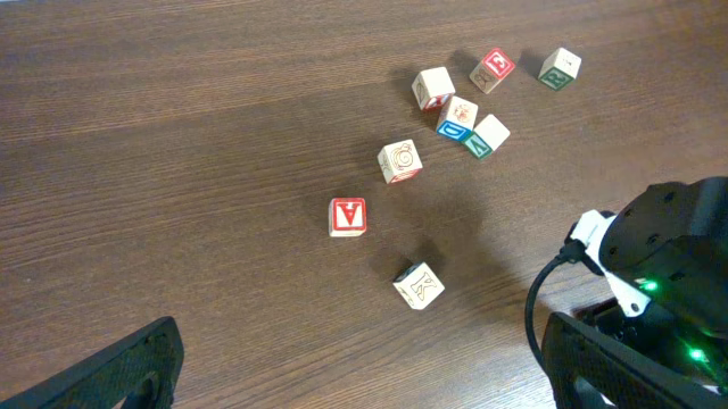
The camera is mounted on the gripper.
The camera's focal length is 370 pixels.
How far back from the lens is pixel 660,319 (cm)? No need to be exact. Approximately 24 cm
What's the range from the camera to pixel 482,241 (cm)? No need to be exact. Approximately 38 cm
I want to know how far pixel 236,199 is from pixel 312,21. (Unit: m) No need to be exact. Approximately 0.22 m
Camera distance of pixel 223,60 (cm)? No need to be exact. Approximately 37 cm
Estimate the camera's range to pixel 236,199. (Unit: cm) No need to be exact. Approximately 34 cm
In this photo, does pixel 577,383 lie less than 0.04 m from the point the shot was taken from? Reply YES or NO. NO
